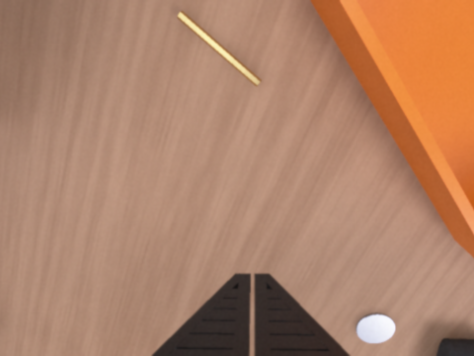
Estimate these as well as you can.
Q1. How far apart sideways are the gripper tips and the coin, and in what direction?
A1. Right: 79 mm.

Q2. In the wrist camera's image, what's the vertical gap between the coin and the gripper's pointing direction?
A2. Down: 95 mm.

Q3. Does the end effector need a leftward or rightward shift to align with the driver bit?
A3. Left.

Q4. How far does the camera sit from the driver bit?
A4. 136 mm.

